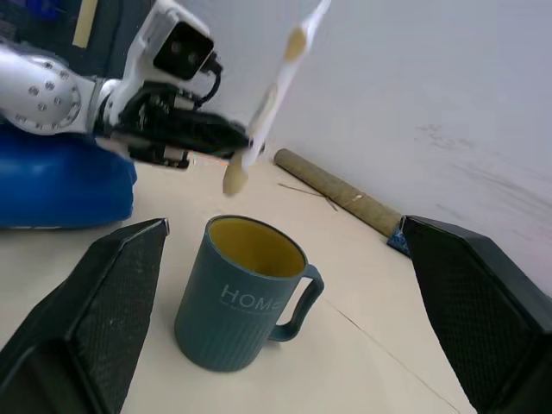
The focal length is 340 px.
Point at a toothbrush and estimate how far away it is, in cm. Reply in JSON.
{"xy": [255, 131], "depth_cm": 24.2}
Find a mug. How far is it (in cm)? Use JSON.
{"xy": [242, 304], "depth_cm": 21.7}
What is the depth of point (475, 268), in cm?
6.8
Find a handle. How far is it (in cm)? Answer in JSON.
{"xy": [285, 332], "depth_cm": 26.0}
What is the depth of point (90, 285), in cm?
6.2
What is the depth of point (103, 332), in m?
0.062
